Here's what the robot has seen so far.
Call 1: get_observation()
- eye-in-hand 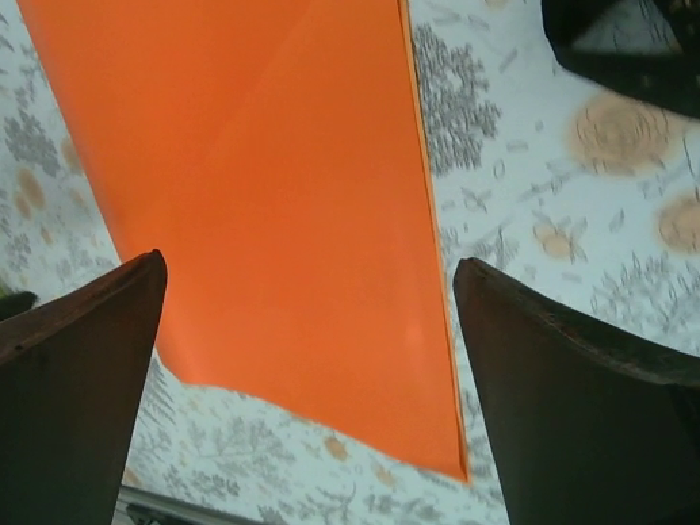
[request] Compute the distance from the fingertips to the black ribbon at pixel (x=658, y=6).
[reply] 4.9 inches.
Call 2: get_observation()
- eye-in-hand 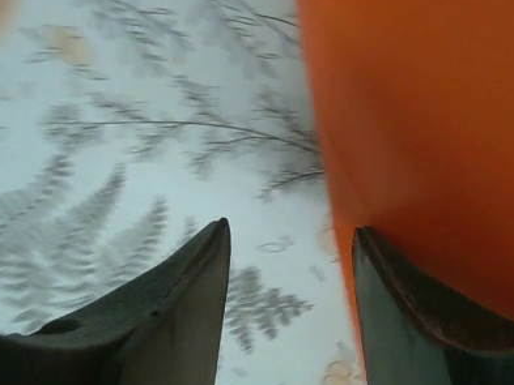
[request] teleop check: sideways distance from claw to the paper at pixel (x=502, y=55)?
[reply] 2.2 inches right.
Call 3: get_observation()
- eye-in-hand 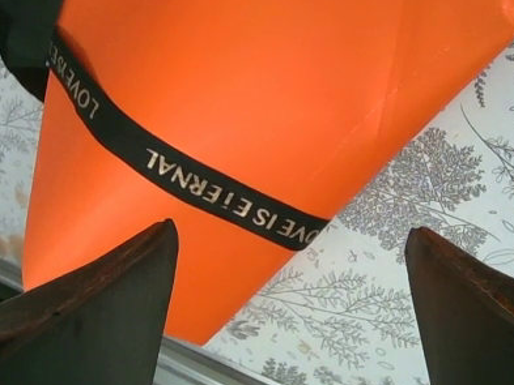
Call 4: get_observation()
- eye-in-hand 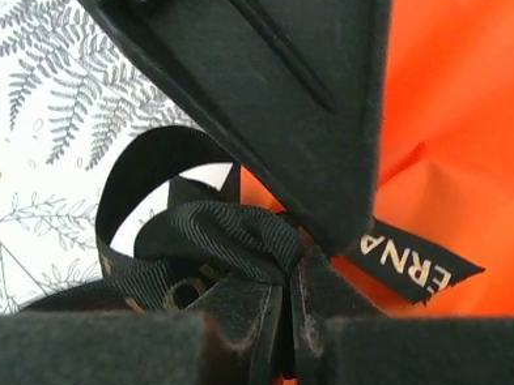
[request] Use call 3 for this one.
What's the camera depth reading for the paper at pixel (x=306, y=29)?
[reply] 9.6 inches.
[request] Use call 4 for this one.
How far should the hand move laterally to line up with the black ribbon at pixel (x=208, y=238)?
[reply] 0.7 inches left.
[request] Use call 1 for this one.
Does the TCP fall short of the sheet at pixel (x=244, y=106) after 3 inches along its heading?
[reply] Yes.
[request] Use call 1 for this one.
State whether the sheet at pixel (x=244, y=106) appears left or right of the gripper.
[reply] Left.
